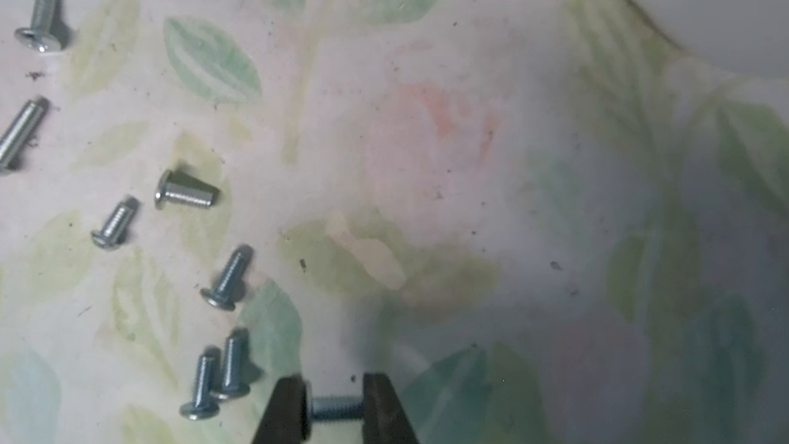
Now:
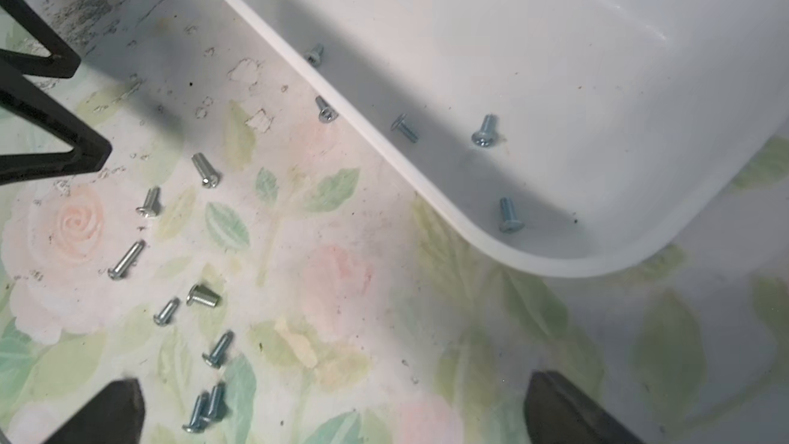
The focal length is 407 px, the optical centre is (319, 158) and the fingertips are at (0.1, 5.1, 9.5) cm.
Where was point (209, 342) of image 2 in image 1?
[206, 266]
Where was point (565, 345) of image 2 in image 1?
out of view
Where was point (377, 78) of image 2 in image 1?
out of view
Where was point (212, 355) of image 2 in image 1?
[218, 290]
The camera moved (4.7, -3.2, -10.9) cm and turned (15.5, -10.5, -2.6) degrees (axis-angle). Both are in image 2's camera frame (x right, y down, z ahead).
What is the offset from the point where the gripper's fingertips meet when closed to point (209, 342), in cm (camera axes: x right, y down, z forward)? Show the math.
Match in image 1: (206, 266)
Lens distortion: small
Corrected for the turn = (206, 266) rotated by (-15.5, 10.5, 2.6) degrees = (268, 386)
Parallax in x = 268 − 209 = 59 px
Pixels from centre = 268 − 319 = -51 px
Depth = (focal length × move right − pixels from centre × move ahead) / parallax = (407 × 4.7 − (-51) × (-10.9)) / 59 = (1912.9 − 555.9) / 59 = 1357 / 59 = 23.0 cm
Right of the camera ≈ -6.2 cm
Down from the camera ≈ 9.7 cm
From the fingertips = (right, down, depth) − fingertips = (-6.2, 9.7, 23.0) − (0.1, 5.1, 9.5) = (-6.3, 4.6, 13.5) cm
Between the fingers? no
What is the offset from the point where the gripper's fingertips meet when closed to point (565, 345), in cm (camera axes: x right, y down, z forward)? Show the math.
Match in image 1: out of view, so can't triangulate
Depth ≈ 19.1 cm
Right of the camera ≈ 11.6 cm
Down from the camera ≈ 8.2 cm
From the fingertips = (right, down, depth) − fingertips = (11.6, 8.2, 19.1) − (0.1, 5.1, 9.5) = (11.5, 3.1, 9.6) cm
Between the fingers? no
